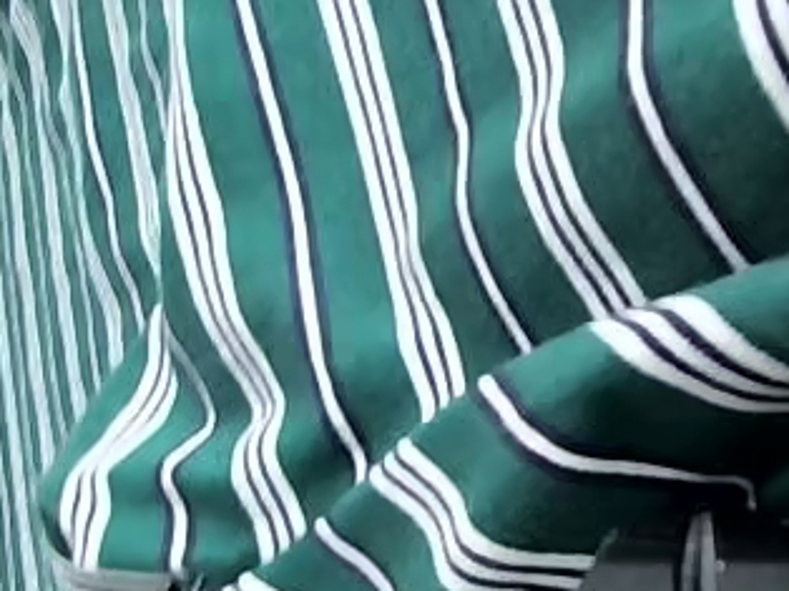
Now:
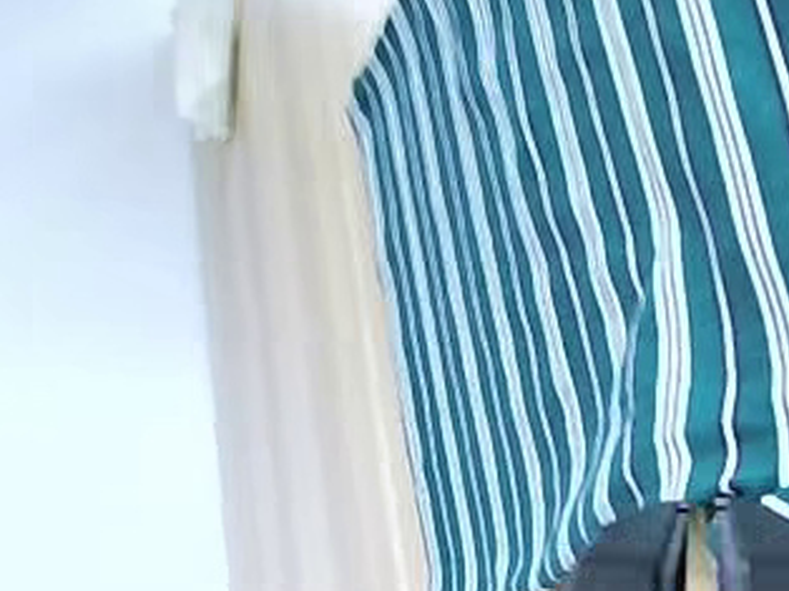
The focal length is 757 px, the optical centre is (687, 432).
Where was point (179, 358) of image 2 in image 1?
out of view
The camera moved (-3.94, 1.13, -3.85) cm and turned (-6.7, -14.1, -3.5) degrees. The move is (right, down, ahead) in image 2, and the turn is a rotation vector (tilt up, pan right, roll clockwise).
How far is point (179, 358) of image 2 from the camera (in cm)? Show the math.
In image 1: out of view, so can't triangulate
Depth by eye ≈ 73.8 cm
